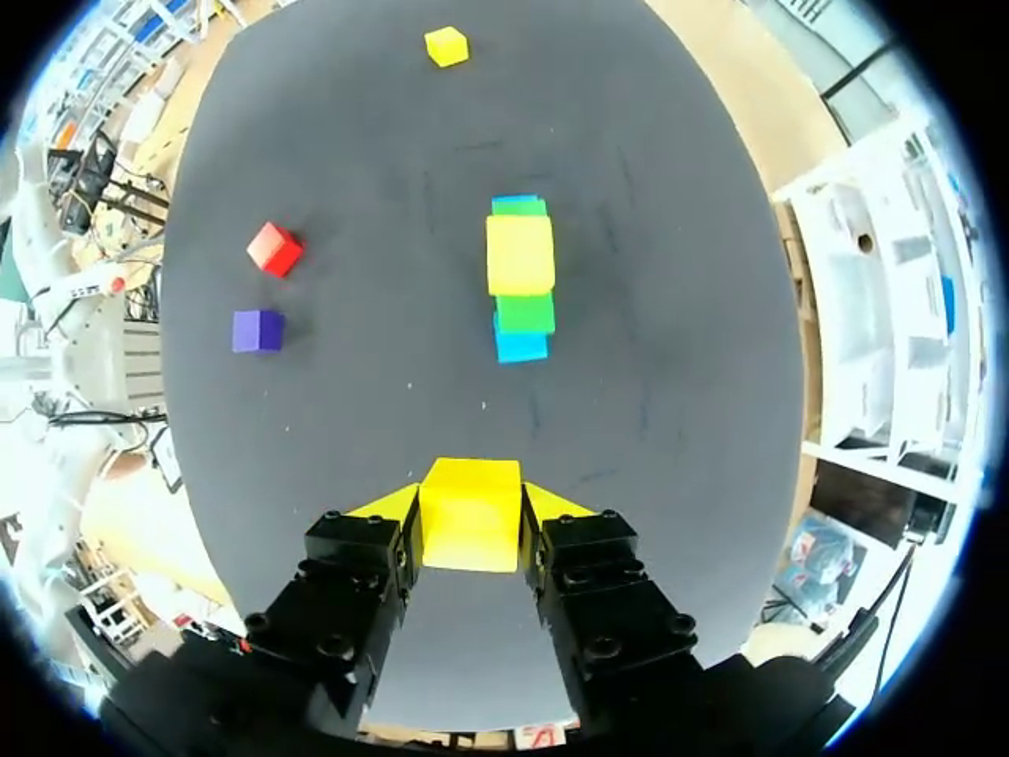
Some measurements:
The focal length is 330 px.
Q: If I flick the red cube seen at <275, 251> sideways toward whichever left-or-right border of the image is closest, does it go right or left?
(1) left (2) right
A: (1)
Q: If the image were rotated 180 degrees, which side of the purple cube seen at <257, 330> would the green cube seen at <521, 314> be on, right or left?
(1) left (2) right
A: (1)
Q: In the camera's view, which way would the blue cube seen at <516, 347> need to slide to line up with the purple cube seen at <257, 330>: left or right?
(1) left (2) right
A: (1)
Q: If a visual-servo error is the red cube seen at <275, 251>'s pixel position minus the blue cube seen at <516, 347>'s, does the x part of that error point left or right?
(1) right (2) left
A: (2)
